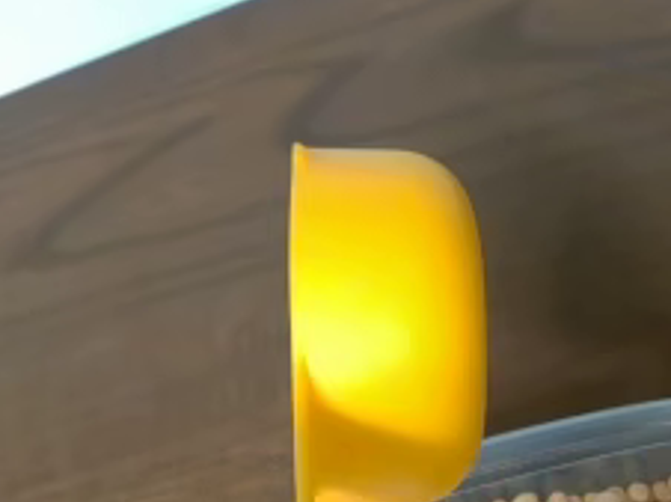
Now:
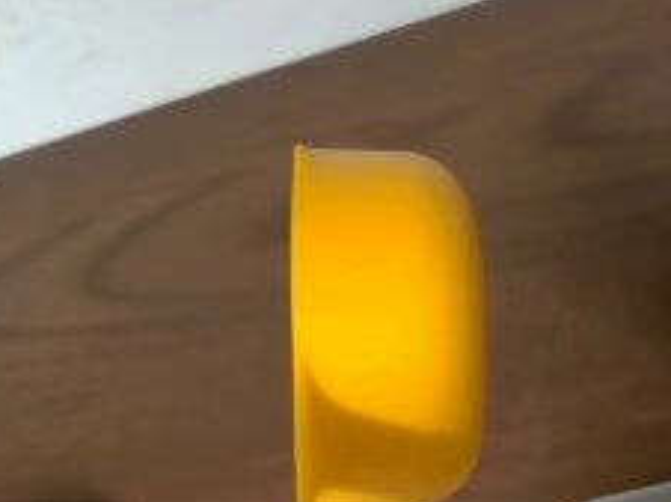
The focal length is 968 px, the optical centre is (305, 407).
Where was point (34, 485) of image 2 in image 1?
out of view
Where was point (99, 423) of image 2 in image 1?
out of view
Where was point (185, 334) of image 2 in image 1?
out of view
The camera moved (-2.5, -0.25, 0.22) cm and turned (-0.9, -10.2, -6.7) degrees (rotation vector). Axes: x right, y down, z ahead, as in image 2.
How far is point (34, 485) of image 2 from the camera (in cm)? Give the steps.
Match in image 1: out of view, so can't triangulate
Estimated depth: about 44.8 cm
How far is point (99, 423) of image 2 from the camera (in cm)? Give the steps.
Match in image 1: out of view, so can't triangulate
Estimated depth: about 44.8 cm
